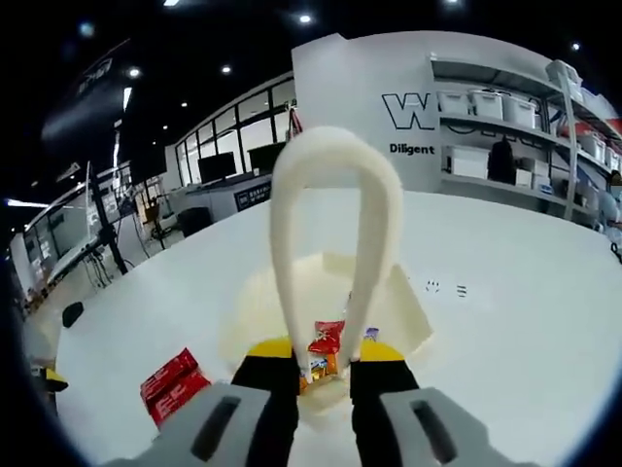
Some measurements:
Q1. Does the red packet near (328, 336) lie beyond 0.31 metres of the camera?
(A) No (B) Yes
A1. (A) No

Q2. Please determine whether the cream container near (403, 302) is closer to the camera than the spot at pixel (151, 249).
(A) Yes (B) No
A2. (A) Yes

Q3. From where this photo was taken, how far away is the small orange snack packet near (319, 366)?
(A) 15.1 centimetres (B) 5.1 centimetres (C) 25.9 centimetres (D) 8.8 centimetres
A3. (A) 15.1 centimetres

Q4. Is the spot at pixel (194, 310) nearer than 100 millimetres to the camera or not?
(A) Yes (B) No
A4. (B) No

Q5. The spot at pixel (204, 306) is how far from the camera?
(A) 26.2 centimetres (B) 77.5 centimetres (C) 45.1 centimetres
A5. (A) 26.2 centimetres

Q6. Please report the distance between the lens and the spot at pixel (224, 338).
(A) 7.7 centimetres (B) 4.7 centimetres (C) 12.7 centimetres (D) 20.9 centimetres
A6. (D) 20.9 centimetres

